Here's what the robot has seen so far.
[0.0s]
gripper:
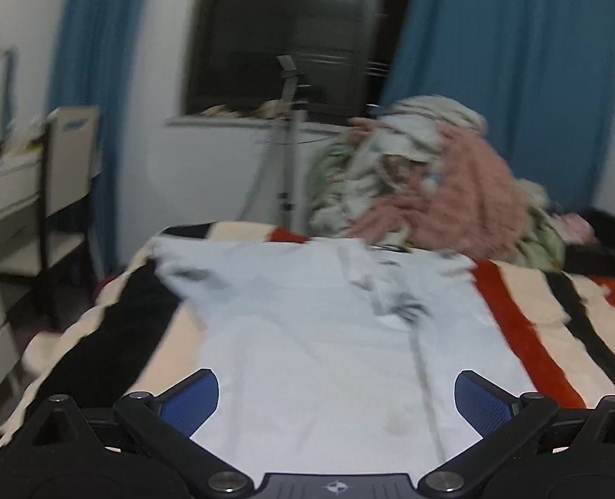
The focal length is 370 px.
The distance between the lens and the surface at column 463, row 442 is 0.30 meters.
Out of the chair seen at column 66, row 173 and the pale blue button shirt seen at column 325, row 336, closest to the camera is the pale blue button shirt.
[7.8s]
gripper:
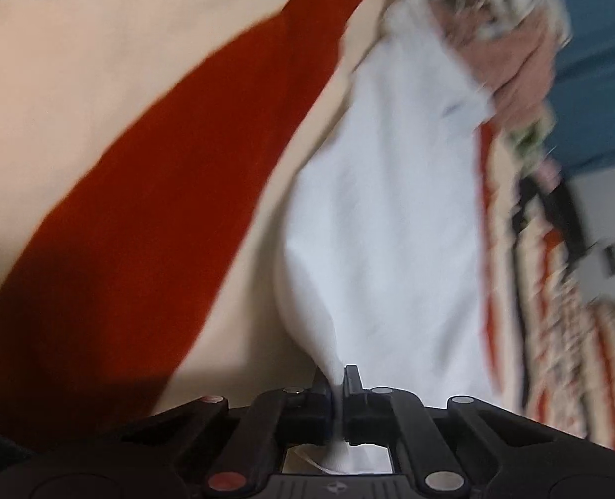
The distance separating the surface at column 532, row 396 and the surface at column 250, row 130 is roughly 0.58 meters.
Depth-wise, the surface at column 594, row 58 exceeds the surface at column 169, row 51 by 1.05 meters.
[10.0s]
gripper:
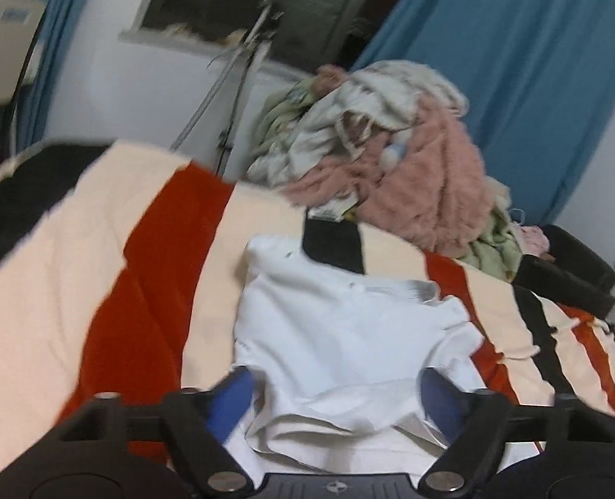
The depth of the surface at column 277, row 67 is 1.39 meters.
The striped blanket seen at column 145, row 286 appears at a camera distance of 0.28 meters.
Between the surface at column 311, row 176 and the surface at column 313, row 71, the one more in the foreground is the surface at column 311, row 176.
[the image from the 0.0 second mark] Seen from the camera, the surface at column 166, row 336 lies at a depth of 0.40 meters.
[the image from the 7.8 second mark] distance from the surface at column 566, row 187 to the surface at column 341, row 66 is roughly 2.05 meters
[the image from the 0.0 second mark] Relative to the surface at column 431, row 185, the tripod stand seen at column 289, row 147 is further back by 0.20 meters.
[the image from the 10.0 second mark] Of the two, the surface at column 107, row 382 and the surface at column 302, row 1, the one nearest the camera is the surface at column 107, row 382.
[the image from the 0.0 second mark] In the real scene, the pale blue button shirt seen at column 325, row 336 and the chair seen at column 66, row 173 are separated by 1.10 meters, point to point.
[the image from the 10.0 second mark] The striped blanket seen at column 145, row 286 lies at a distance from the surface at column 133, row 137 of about 1.41 meters.
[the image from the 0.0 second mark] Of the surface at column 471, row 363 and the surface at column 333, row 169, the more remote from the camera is the surface at column 333, row 169.
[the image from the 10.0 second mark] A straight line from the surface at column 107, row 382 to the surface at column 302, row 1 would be 1.69 meters long.
